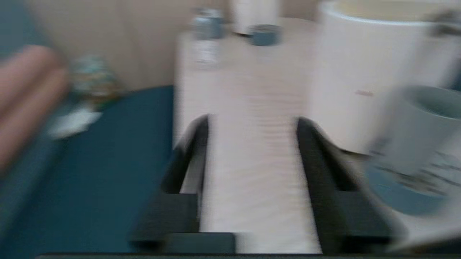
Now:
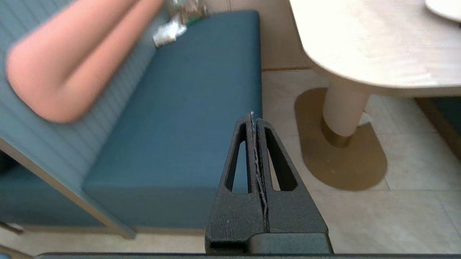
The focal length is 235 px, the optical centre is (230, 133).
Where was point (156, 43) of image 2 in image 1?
[56, 138]
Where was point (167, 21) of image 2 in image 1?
[72, 108]
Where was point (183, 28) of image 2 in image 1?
[93, 115]
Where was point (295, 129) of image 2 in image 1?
hidden
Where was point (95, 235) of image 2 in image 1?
out of view
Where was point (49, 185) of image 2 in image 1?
out of view
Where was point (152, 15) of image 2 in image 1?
[43, 114]
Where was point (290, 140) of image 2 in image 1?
hidden
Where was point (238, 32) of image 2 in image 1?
[152, 118]
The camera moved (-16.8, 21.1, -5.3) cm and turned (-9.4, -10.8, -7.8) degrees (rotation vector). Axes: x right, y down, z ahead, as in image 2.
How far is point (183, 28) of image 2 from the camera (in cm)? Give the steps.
Match in image 1: (93, 115)
Lens distortion: small
Without the rotation = (93, 115) rotated by (9.4, 10.8, 7.8) degrees = (150, 64)
Parallax in y = 64 - 28 = 36 px
Pixels from centre = 64 - 133 = -69 px
Depth = (focal length · move down - pixels from centre · move ahead) / parallax = (235 · 21.1 - (-69) · (-5.3)) / 36 = (4958.5 - 365.7) / 36 = 4592.8 / 36 = 127.6 cm
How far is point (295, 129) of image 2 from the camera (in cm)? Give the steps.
Match in image 1: hidden, so can't triangulate
Depth ≈ 131.2 cm
